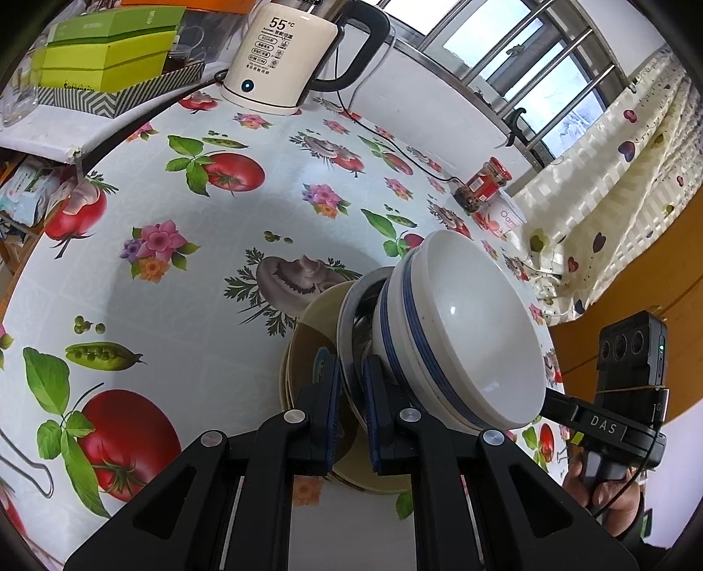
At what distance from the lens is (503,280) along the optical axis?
161 mm

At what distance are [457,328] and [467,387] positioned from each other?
0.265 feet

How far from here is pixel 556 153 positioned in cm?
64.1

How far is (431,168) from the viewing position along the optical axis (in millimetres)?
583

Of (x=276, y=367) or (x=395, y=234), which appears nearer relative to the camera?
(x=276, y=367)

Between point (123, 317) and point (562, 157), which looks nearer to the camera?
point (123, 317)

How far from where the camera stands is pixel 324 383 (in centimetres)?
9.9

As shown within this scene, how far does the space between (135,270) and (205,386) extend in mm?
94

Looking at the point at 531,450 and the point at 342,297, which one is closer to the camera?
the point at 342,297

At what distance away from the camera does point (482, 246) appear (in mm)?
488

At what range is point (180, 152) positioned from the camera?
0.209m

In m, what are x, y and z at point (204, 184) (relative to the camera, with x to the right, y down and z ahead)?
(-0.132, -0.101, 0.207)

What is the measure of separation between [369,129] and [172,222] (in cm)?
48.7

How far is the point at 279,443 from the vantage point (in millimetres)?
65

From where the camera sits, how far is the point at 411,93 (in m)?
0.510

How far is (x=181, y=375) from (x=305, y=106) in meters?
0.505

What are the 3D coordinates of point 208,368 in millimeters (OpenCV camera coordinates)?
(-85, 44, 143)
